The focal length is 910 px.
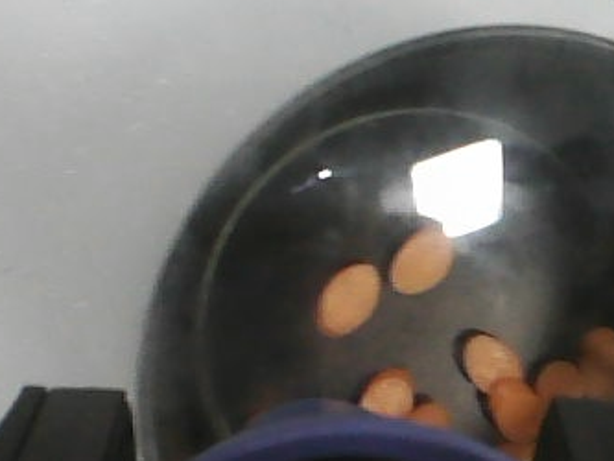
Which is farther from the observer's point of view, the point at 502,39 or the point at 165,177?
the point at 165,177

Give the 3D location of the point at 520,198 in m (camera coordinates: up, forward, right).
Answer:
(0.010, 0.289, 0.068)

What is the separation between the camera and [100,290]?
286 millimetres

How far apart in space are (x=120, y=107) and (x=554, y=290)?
150 millimetres

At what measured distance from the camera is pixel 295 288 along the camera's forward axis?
28.6 centimetres

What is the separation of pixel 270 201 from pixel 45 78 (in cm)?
7.8

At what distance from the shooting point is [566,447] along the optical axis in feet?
0.339

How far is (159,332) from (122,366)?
0.040m

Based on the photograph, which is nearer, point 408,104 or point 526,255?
point 408,104

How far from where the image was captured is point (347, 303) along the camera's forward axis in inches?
11.44

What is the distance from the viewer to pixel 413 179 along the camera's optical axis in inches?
11.24

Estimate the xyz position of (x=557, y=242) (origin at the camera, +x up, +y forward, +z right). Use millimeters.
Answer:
(-4, 291, 81)

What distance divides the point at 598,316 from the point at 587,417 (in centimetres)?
19.6

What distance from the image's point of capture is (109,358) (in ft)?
0.945

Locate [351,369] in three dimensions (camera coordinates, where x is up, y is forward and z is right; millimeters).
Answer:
(-45, 294, 14)

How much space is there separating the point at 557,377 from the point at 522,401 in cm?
1.4

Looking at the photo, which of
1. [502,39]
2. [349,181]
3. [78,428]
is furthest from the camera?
[349,181]

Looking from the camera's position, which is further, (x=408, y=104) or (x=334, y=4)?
(x=334, y=4)

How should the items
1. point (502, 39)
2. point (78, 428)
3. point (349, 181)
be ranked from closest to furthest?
point (78, 428) < point (502, 39) < point (349, 181)

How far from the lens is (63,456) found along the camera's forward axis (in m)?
0.097

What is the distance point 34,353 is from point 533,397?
0.162 meters

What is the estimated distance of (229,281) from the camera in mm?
276

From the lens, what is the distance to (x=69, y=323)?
0.286 metres
